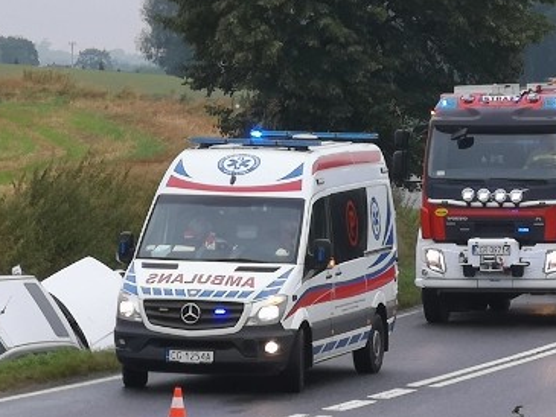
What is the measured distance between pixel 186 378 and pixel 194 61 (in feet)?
76.7

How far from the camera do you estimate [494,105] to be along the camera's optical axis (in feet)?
96.4

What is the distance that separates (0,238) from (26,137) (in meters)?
17.8

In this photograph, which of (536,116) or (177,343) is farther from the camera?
(536,116)

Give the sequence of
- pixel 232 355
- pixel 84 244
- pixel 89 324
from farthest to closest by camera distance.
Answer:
1. pixel 84 244
2. pixel 89 324
3. pixel 232 355

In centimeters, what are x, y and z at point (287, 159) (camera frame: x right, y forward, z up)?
(10, 2236, 55)

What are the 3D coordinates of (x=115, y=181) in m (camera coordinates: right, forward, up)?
(-2.76, 33.82, 0.45)

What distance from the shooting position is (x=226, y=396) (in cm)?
2105

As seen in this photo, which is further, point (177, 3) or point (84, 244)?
point (177, 3)

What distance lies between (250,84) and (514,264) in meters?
15.7

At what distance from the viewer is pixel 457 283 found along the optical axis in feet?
96.6

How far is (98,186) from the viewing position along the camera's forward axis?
32652 mm

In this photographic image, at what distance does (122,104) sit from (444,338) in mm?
34837

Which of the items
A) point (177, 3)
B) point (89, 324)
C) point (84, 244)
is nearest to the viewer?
point (89, 324)

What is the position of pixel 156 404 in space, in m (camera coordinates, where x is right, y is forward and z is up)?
(-1.24, 20.23, -1.99)

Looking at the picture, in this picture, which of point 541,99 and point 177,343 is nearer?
point 177,343

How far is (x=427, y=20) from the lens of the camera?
44464 millimetres

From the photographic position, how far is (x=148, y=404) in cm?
2021

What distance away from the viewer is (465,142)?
2934 centimetres

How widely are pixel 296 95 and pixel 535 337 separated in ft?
51.8

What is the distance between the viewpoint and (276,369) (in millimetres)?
20624

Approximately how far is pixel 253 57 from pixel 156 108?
18.9m

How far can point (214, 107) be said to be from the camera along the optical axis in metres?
48.5
